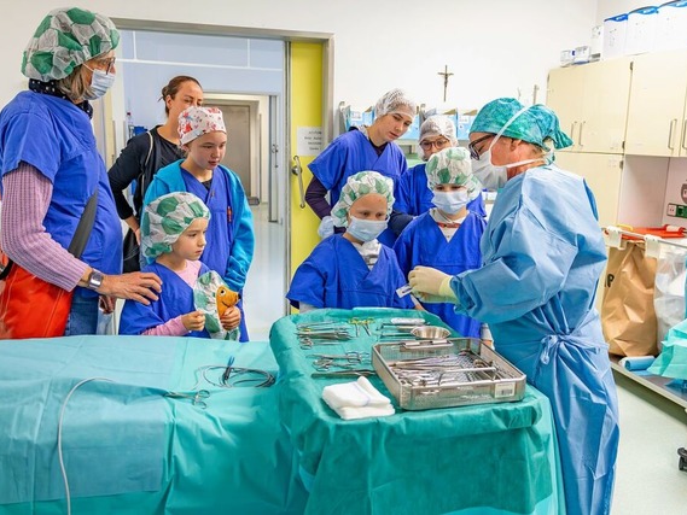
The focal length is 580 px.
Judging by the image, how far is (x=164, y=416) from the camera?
1.30 metres

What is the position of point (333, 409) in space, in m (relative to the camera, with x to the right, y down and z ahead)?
(-0.02, 0.29, 1.10)

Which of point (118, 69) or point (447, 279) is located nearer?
point (447, 279)

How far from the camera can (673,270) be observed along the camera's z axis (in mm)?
3264

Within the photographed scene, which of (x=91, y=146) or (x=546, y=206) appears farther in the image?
(x=91, y=146)

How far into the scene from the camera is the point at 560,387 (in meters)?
1.52

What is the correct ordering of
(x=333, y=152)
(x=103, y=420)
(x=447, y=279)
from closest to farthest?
(x=103, y=420)
(x=447, y=279)
(x=333, y=152)

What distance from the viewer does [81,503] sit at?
123cm

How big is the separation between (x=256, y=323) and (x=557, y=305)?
3231 millimetres

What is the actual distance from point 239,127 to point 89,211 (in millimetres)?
10213

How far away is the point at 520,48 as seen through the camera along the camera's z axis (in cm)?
437

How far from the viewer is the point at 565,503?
1530 millimetres

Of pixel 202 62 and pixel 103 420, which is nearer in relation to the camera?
pixel 103 420

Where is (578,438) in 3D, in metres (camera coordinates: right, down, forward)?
(0.63, 0.48, 1.52)

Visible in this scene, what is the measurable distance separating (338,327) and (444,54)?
10.4 ft

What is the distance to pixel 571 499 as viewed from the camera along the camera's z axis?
5.01 ft

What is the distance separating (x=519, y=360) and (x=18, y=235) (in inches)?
54.8

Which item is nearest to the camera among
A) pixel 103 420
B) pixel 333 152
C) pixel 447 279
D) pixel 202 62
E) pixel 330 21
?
pixel 103 420

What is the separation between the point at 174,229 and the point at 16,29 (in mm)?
2413

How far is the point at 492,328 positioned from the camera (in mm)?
1608

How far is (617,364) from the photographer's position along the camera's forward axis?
3.41 meters

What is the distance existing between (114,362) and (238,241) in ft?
3.39

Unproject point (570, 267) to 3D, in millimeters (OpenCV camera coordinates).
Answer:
(583, 25, 1469)
